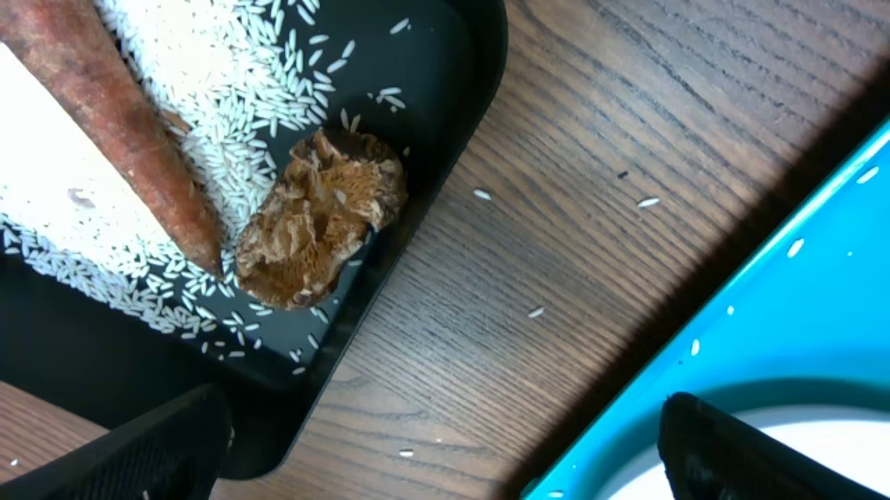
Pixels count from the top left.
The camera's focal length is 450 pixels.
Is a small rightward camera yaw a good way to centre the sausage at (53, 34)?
no
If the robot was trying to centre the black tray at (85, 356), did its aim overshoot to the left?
no
